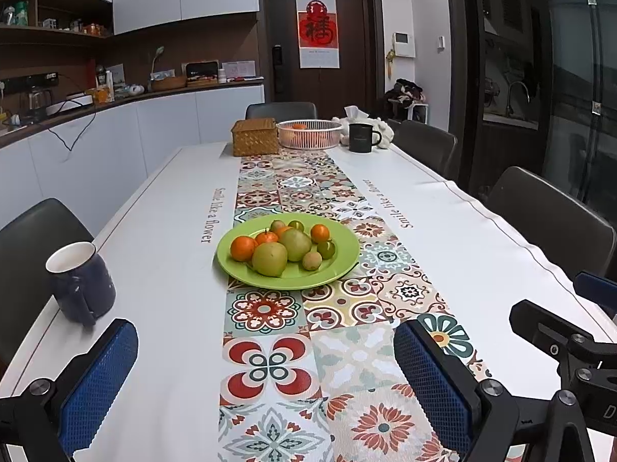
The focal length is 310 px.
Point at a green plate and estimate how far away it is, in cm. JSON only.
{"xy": [295, 276], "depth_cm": 43.9}
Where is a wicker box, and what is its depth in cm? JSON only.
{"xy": [253, 137], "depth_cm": 103.8}
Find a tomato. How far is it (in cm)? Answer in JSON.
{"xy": [242, 246], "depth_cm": 44.6}
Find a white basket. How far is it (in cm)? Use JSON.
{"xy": [321, 135], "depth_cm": 106.5}
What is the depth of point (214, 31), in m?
1.969
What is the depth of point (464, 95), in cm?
162.1
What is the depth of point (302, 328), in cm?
35.6
